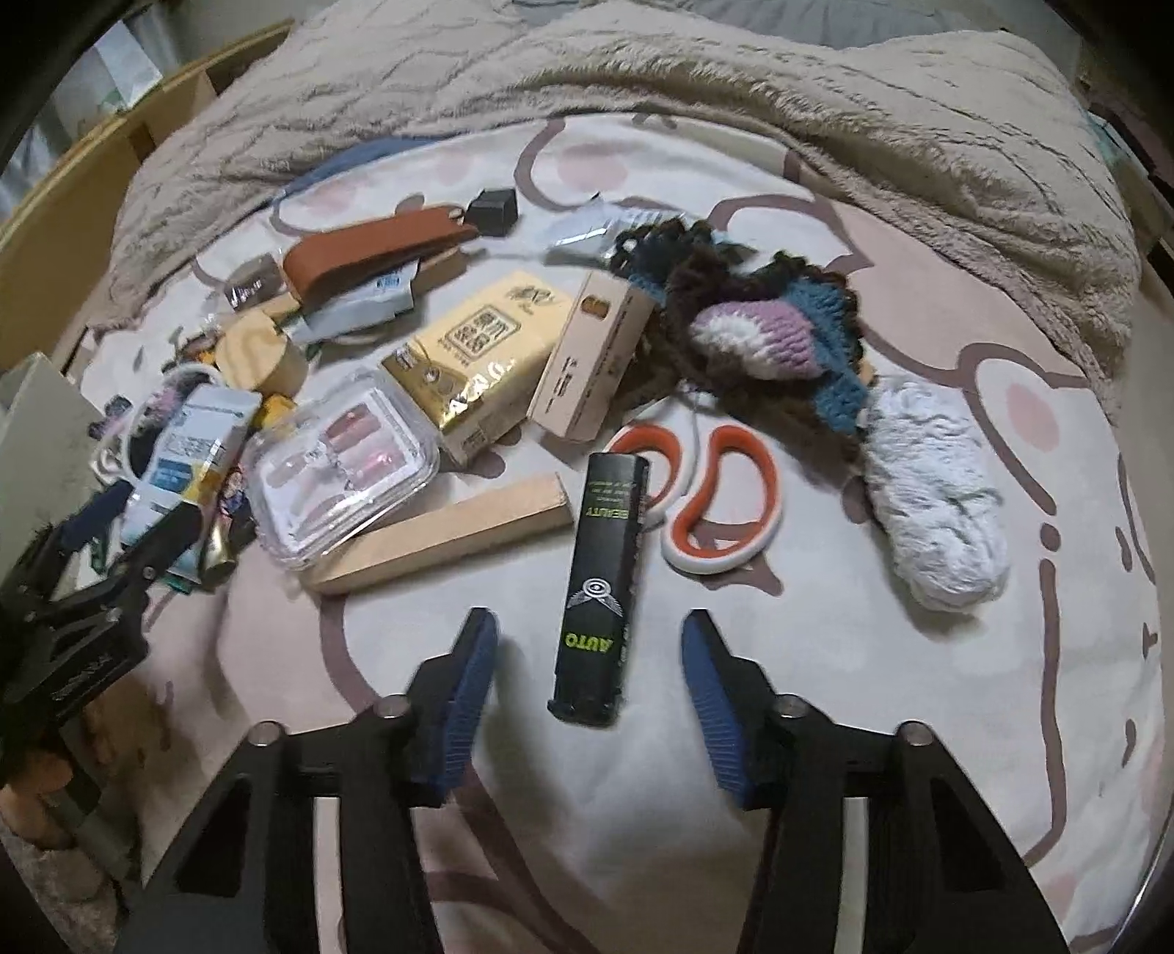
Would the pale yarn skein at pixel (932, 492) mostly fit inside a crop of the image's right half?
yes
In standard pixel coordinates, does the wooden block at pixel (448, 536) have a larger x-coordinate than the pale yarn skein at pixel (932, 492)?
no
